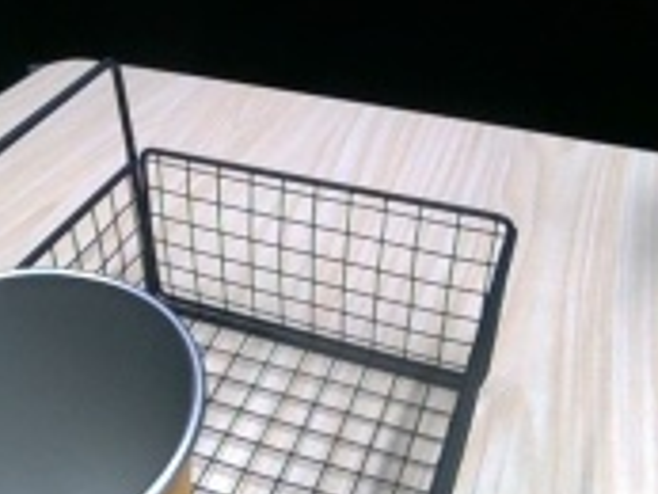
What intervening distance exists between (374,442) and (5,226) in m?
0.226

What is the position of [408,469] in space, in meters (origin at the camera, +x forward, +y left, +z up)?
(0.297, -0.027, -0.077)

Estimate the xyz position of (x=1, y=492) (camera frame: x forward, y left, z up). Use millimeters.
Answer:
(216, 87, -65)

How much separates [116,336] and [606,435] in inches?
7.74

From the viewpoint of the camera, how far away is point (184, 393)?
0.598 ft

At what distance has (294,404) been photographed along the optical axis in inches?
12.59

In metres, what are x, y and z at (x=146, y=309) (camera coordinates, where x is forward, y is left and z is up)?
(0.188, 0.042, -0.014)

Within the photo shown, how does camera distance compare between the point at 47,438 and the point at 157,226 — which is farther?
the point at 157,226

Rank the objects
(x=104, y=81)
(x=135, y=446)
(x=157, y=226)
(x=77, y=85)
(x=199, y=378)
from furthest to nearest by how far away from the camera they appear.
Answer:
(x=104, y=81)
(x=157, y=226)
(x=77, y=85)
(x=135, y=446)
(x=199, y=378)

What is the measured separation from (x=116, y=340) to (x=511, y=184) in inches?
11.74

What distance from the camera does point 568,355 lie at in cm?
34.7

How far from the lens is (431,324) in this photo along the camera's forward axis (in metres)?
0.361

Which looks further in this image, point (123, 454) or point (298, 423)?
point (298, 423)

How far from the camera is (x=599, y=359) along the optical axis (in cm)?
34.7

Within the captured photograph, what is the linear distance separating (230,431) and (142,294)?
0.434 feet

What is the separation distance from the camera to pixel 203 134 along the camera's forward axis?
49.1cm

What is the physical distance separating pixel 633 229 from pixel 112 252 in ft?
0.835

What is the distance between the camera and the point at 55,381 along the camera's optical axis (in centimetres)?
20.8

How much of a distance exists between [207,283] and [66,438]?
167mm

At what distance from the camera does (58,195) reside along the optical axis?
0.435m

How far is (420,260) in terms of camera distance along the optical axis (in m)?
0.396

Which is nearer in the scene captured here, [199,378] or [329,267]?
[199,378]

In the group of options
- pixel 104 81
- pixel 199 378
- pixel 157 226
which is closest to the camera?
pixel 199 378
